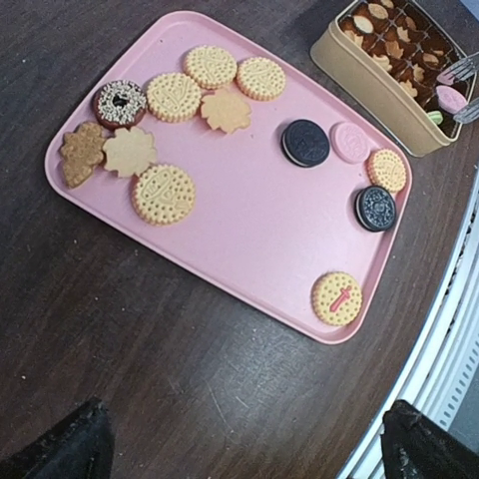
With respect to the pink cookie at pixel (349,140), does a rightward slide of the gripper in the camera image move it away from it or toward it?
Answer:
Toward it
Was the camera aimed too far right to have the pink cookie centred?
Answer:
No
